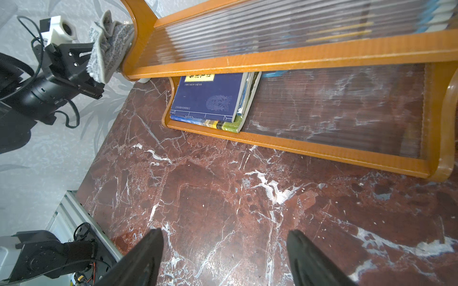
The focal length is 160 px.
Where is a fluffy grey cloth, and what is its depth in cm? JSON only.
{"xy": [110, 35], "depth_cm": 30.2}
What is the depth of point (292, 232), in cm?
9.1
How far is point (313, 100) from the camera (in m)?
0.302
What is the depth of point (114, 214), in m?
0.441
